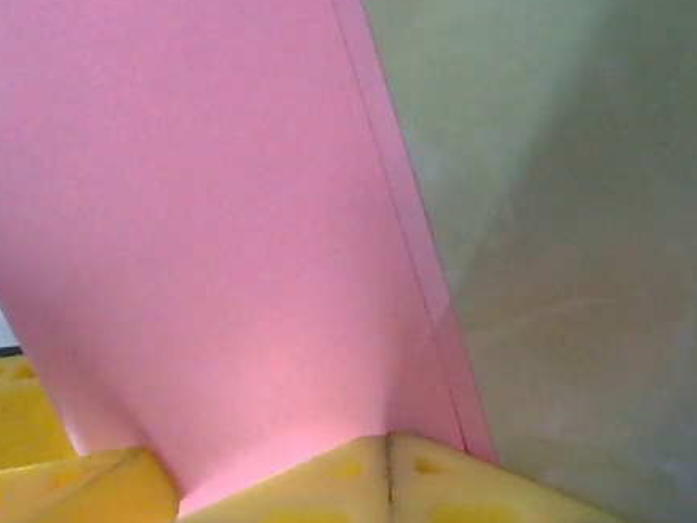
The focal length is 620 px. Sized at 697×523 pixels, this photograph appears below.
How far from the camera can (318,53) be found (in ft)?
0.23

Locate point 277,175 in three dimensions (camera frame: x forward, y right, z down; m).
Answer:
(0.082, -0.009, -0.011)

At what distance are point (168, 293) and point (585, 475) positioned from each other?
0.07 metres

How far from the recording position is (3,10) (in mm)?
90

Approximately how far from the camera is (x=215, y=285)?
3.76 inches

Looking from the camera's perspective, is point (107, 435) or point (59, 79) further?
point (107, 435)

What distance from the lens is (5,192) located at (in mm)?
105

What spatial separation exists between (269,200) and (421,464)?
4.0 cm

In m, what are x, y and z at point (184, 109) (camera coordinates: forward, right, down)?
(0.084, -0.022, -0.021)

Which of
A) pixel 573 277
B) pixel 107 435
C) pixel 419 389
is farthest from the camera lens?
pixel 107 435

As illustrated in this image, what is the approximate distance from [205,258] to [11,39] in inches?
1.70

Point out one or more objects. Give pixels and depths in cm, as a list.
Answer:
- paper [165,187]: 9.2 cm

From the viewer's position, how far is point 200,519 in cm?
7.1

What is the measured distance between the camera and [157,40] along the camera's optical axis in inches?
3.22

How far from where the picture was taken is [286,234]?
8.5 centimetres

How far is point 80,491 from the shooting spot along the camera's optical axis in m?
0.10

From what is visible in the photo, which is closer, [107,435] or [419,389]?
[419,389]

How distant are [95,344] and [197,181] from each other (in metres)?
0.04
